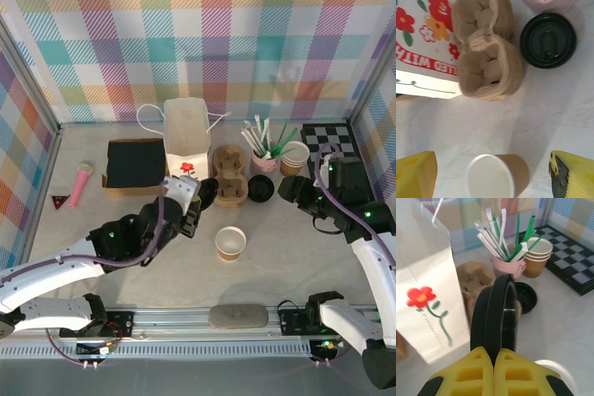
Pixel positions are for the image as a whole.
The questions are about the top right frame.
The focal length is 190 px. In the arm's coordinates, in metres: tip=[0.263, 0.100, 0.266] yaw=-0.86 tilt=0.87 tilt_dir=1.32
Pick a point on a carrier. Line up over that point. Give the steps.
Carrier: at (487, 53)
Going straight down, the gripper lands at: (585, 139)
Error right in the image ≈ -0.138 m
Error up in the image ≈ 0.154 m
Image right, in the arm's axes = (cos(yaw), sin(yaw)) = (cos(-0.86), sin(-0.86)) = (0.652, -0.758)
Image up, in the arm's axes = (-sin(yaw), cos(yaw)) = (0.758, 0.652)
Move = error right * image right + error up * image up = -0.138 * (0.652, -0.758) + 0.154 * (0.758, 0.652) = (0.027, 0.205) m
New position = tip + move = (0.263, 0.100) + (0.027, 0.205) = (0.290, 0.305) m
Length of the move = sqrt(0.027^2 + 0.205^2) = 0.207 m
Already lined up (within 0.02 m)? 0.207 >= 0.02, so no
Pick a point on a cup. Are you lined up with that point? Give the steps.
Cup: at (494, 183)
Going straight down, the gripper lands at: (585, 139)
Error right in the image ≈ -0.154 m
Error up in the image ≈ -0.078 m
Image right, in the arm's axes = (cos(yaw), sin(yaw)) = (cos(-0.86), sin(-0.86)) = (0.652, -0.758)
Image up, in the arm's axes = (-sin(yaw), cos(yaw)) = (0.758, 0.652)
Move = error right * image right + error up * image up = -0.154 * (0.652, -0.758) + (-0.078) * (0.758, 0.652) = (-0.160, 0.066) m
New position = tip + move = (0.263, 0.100) + (-0.160, 0.066) = (0.103, 0.166) m
Length of the move = sqrt((-0.160)^2 + 0.066^2) = 0.173 m
Lined up (within 0.02 m)? 0.173 >= 0.02, so no
